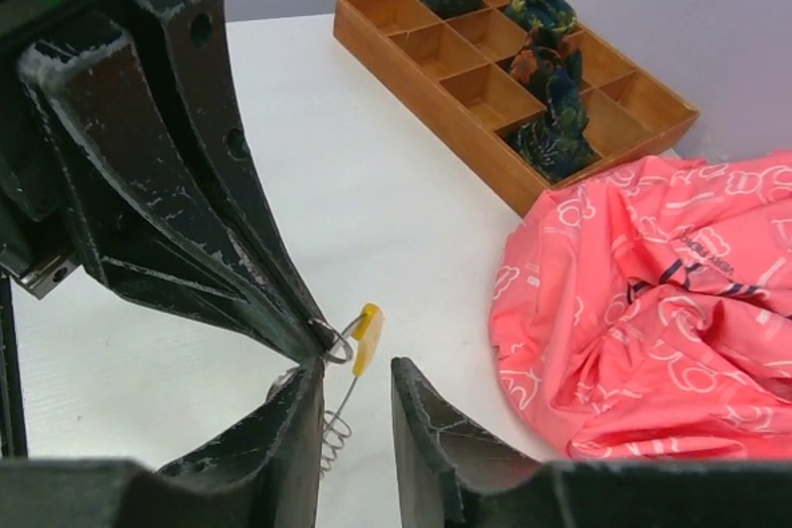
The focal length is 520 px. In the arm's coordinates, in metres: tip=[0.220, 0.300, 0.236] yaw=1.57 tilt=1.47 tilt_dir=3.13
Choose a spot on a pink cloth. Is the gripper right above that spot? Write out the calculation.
Pink cloth: pixel (641, 326)
Where the gripper would land: (305, 522)
Error right in the image ~ 0.230 m
Error up in the image ~ 0.125 m
Image right, in the arm's axes = (cos(yaw), sin(yaw)) = (cos(1.57), sin(1.57)) = (0.001, 1.000)
Image up, in the arm's axes = (-sin(yaw), cos(yaw)) = (-1.000, 0.001)
Move = error right * image right + error up * image up = 0.230 * (0.001, 1.000) + 0.125 * (-1.000, 0.001) = (-0.125, 0.230) m
Target = tip + move = (0.220, 0.300) + (-0.125, 0.230) = (0.095, 0.530) m
Distance to move = sqrt((-0.125)**2 + 0.230**2) = 0.262 m
Lined up (within 0.02 m)? 0.262 >= 0.02, so no
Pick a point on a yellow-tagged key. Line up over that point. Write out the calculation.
Yellow-tagged key: pixel (369, 329)
Where the gripper would land: (305, 522)
Error right in the image ~ 0.013 m
Error up in the image ~ 0.046 m
Image right, in the arm's axes = (cos(yaw), sin(yaw)) = (cos(1.57), sin(1.57)) = (0.001, 1.000)
Image up, in the arm's axes = (-sin(yaw), cos(yaw)) = (-1.000, 0.001)
Move = error right * image right + error up * image up = 0.013 * (0.001, 1.000) + 0.046 * (-1.000, 0.001) = (-0.046, 0.013) m
Target = tip + move = (0.220, 0.300) + (-0.046, 0.013) = (0.174, 0.313) m
Distance to move = sqrt((-0.046)**2 + 0.013**2) = 0.048 m
Lined up before moving (within 0.02 m)? 0.048 >= 0.02, so no
